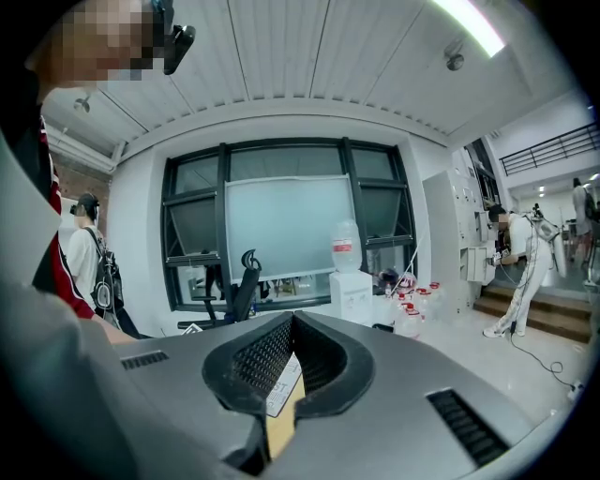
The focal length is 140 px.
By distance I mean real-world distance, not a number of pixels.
How far from the spot at pixel (x=373, y=214) is the spot at pixel (x=363, y=322)? Write numbers in words.
Answer:
One hundred forty centimetres.
Which is more close to camera, the spot at pixel (x=382, y=254) or the spot at pixel (x=216, y=250)?
Answer:
The spot at pixel (x=216, y=250).
Can you tell how far the spot at pixel (x=373, y=214) is from the camera? Write numbers in words.
Answer:
One hundred eighty-three centimetres.
